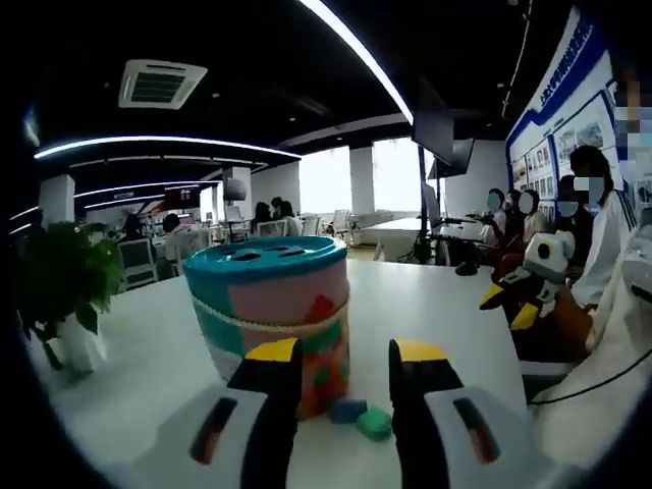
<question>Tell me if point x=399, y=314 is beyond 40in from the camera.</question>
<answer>nope</answer>
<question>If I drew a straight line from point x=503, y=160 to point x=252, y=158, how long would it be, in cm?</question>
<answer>621.3cm</answer>
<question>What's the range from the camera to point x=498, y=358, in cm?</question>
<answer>24.9cm</answer>
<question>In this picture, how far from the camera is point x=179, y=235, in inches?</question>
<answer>73.1in</answer>
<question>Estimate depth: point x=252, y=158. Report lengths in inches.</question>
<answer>204.4in</answer>
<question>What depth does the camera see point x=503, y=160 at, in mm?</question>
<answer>3284mm</answer>
